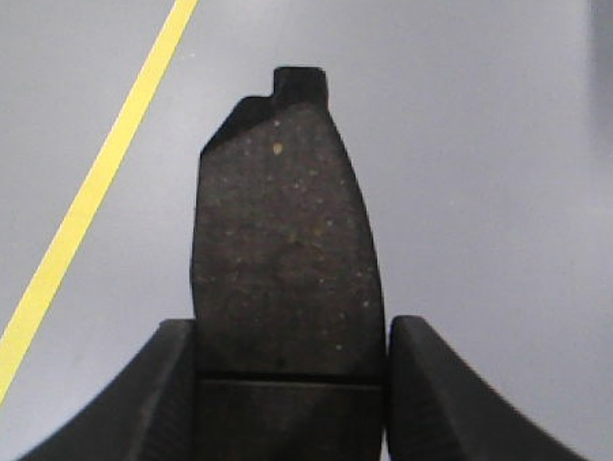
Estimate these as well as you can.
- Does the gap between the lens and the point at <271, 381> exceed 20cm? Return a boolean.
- False
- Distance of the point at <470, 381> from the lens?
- Roughly 9.7cm.
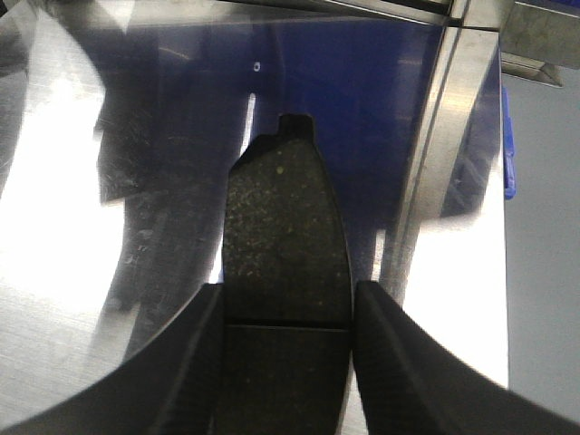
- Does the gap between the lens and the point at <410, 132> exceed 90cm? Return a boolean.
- False
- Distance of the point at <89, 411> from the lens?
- Roughly 6.5cm.
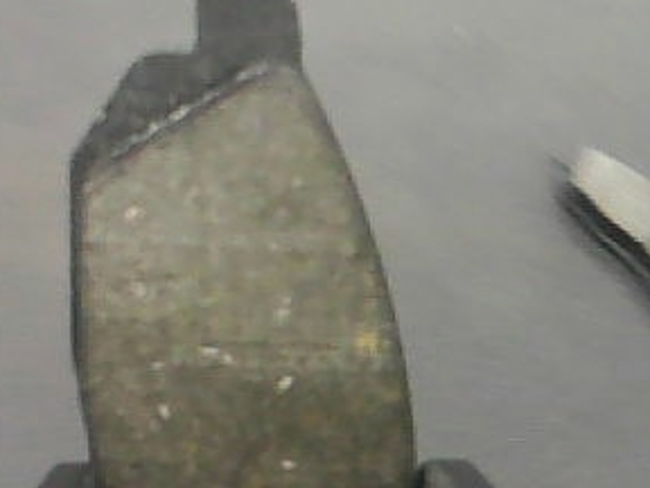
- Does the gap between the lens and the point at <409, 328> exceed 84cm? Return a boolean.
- False
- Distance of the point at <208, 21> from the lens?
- Roughly 11.7cm.
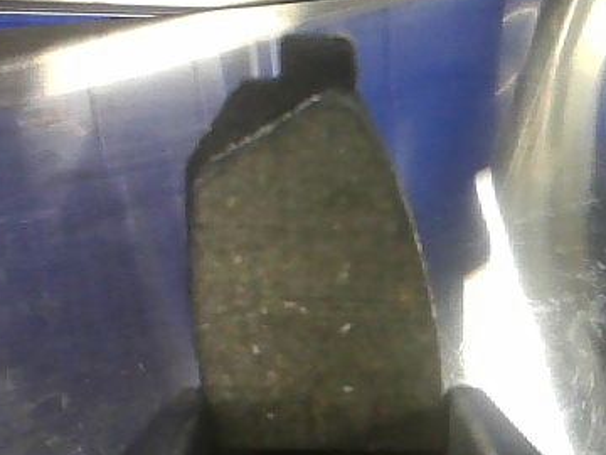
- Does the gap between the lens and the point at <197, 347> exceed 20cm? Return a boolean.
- False
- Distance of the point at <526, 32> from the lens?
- Roughly 62.1cm.
